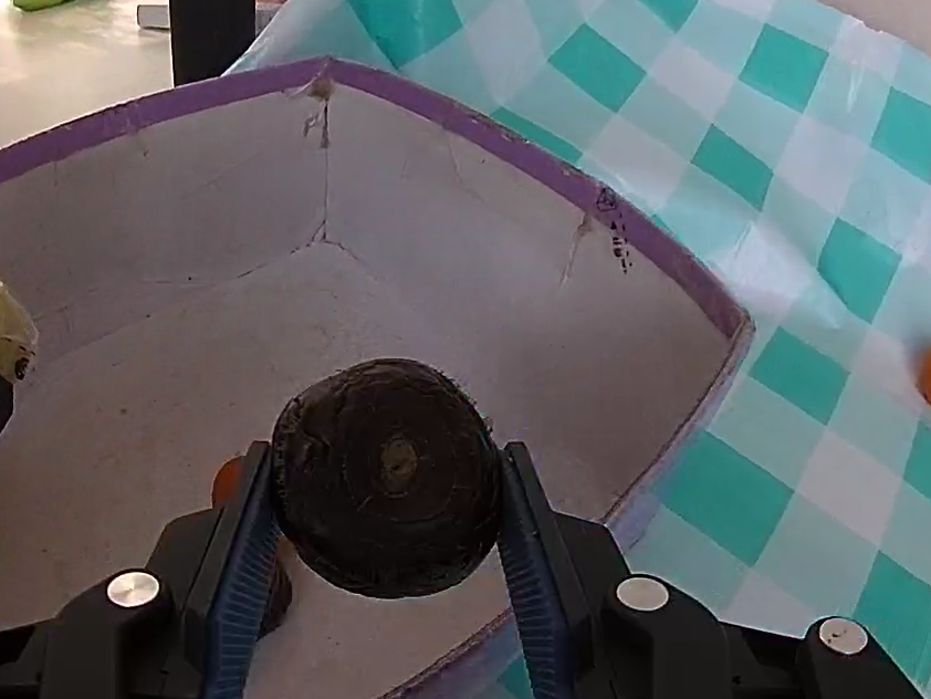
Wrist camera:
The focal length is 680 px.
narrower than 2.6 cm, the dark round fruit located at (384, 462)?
No.
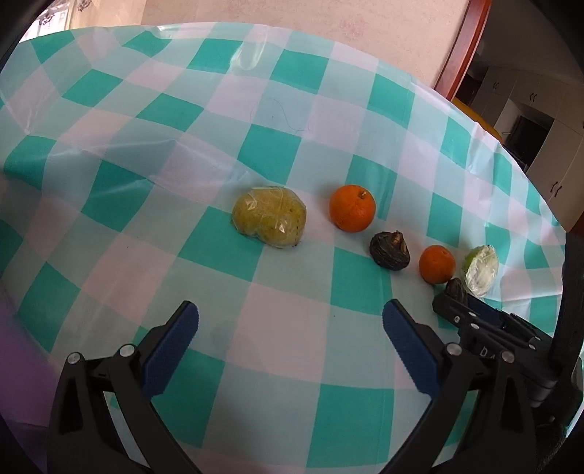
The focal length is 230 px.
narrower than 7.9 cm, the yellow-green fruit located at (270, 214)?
Yes.
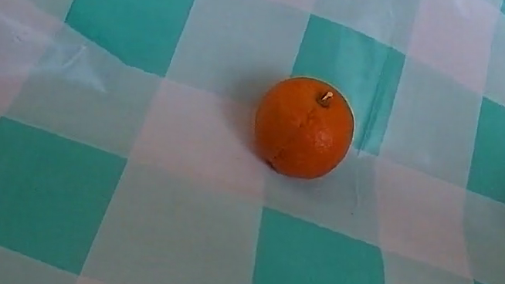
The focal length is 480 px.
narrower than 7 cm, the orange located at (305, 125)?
Yes.
